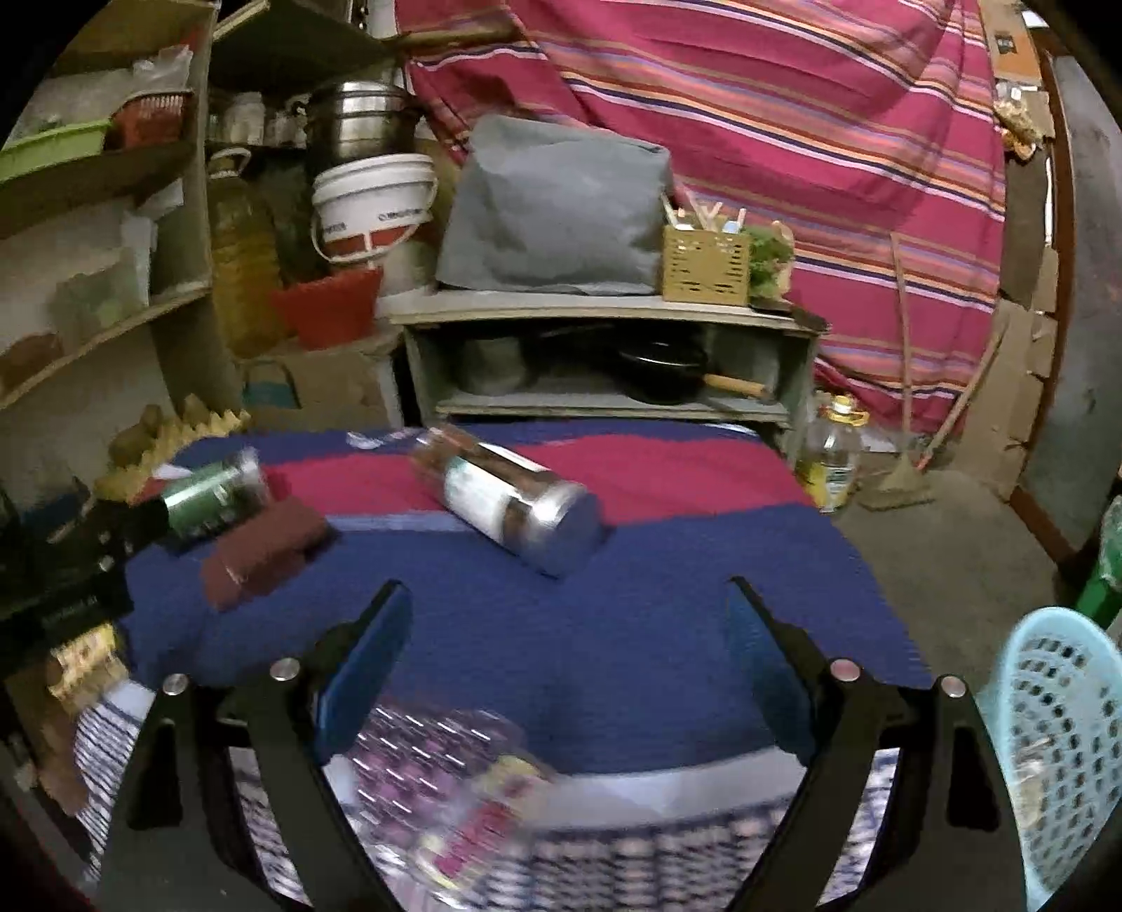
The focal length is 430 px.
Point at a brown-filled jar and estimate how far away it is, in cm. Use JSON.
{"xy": [543, 518], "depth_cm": 23.7}
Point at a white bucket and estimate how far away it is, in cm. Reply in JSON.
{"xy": [372, 204], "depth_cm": 73.2}
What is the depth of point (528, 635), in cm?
22.5
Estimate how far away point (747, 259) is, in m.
0.64
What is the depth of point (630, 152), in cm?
60.8
